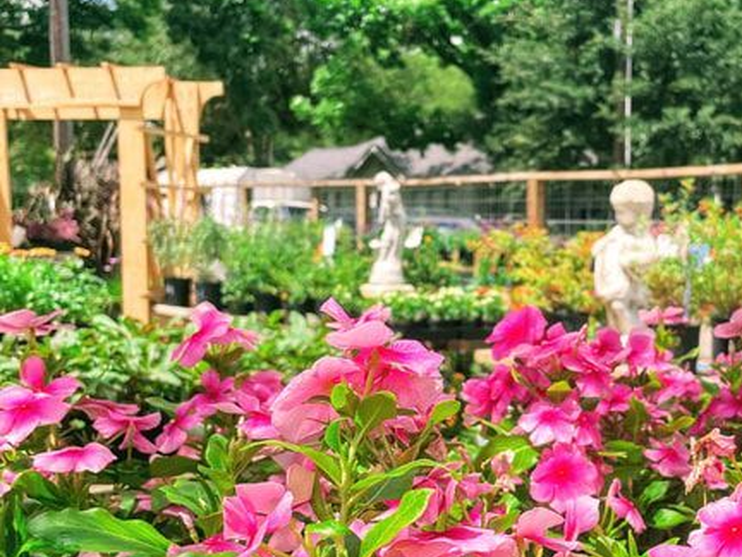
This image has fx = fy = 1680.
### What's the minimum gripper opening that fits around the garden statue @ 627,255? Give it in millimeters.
The width across the garden statue @ 627,255 works out to 220 mm.

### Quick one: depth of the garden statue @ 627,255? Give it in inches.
The z-distance from the camera to the garden statue @ 627,255 is 181.3 in.

